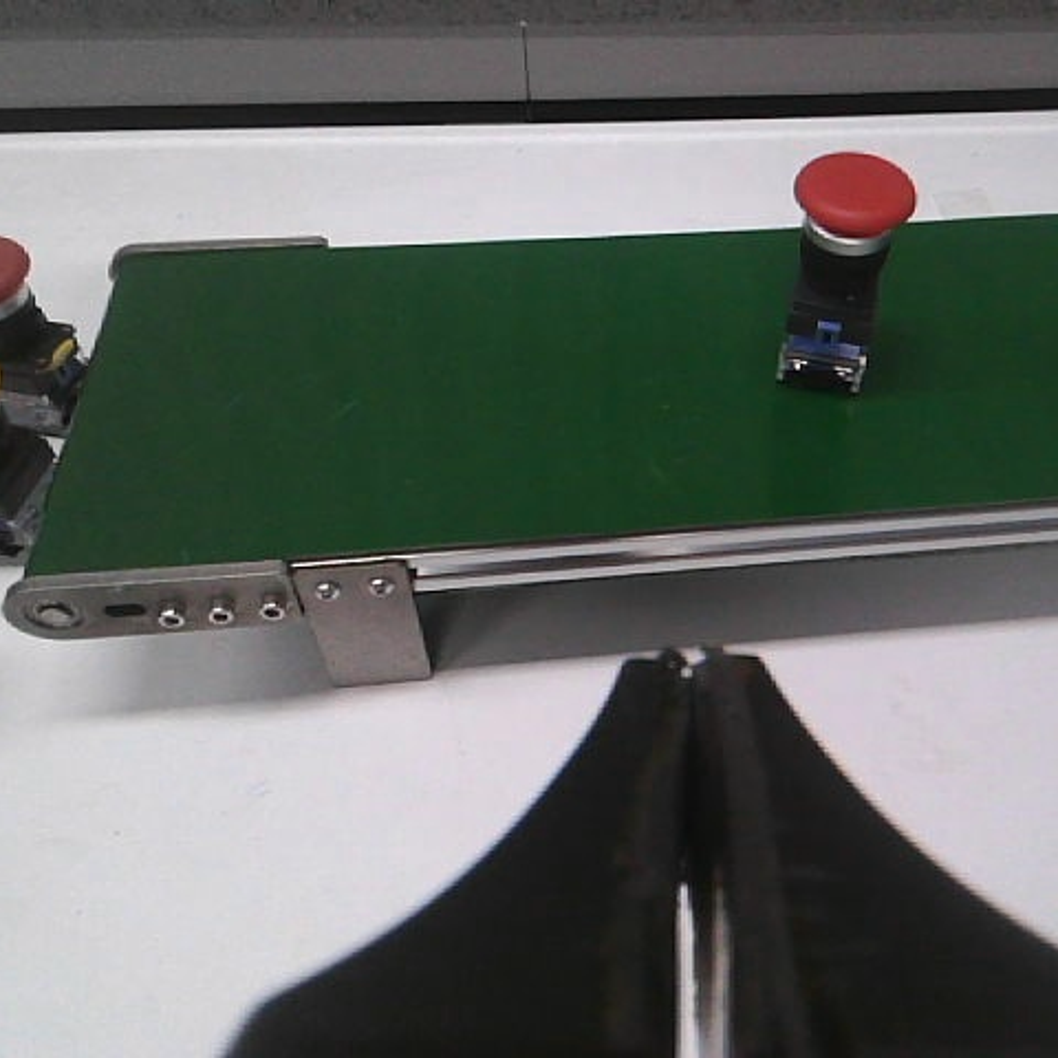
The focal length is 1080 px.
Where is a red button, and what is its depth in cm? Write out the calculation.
Pixel: (856, 197)
Edge pixels: (796, 195), (915, 195)
Span in the image = 915 - 796 = 119 px
Actual span ≈ 3.7 cm
Depth = focal length × actual span / span in the image = 1080 × 3.7 / 119 = 33.6 cm
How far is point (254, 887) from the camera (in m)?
0.333
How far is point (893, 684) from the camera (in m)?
0.390
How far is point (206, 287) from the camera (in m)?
0.404
